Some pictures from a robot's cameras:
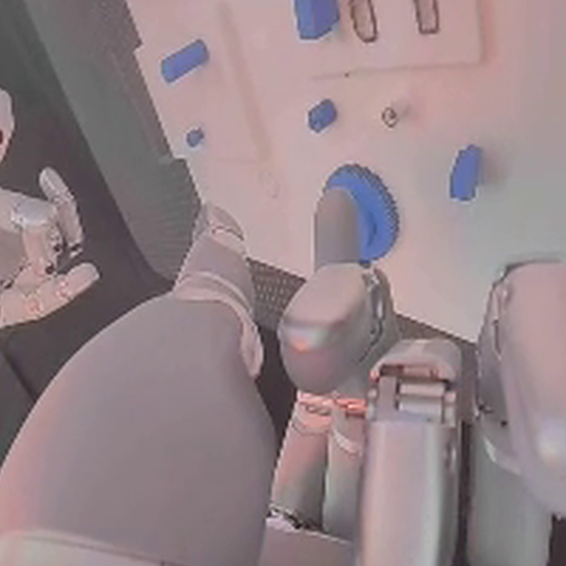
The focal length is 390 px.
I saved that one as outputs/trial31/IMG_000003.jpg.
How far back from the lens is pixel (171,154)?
45.4 centimetres
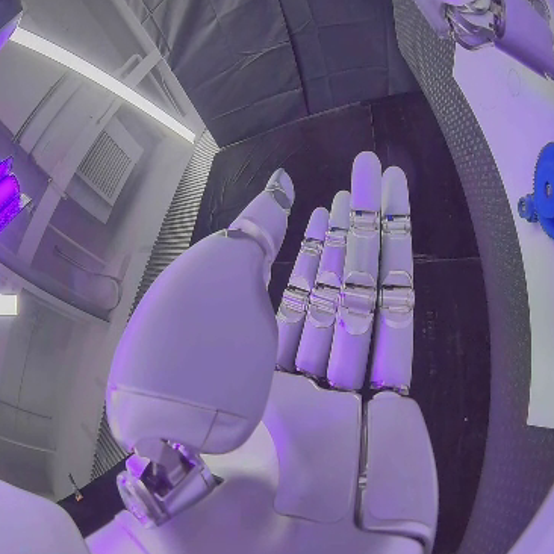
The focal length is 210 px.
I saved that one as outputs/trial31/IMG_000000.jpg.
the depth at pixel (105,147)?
137.6 centimetres
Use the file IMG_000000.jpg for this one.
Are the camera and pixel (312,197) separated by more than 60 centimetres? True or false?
true
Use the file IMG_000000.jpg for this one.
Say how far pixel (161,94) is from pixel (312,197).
221.3 centimetres
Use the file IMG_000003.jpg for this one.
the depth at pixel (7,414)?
99.3 centimetres
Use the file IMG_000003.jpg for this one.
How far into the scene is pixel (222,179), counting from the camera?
39.8 centimetres
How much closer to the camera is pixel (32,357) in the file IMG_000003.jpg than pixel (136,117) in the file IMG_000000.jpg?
50.1 centimetres
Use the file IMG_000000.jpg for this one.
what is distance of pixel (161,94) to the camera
175.5 centimetres
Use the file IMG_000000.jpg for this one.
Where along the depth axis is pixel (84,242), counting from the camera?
129.3 centimetres
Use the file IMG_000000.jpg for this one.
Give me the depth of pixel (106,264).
146.0 centimetres
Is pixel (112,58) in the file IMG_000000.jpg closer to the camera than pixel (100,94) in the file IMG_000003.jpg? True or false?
false
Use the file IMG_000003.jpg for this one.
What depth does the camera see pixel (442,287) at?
26.1 centimetres
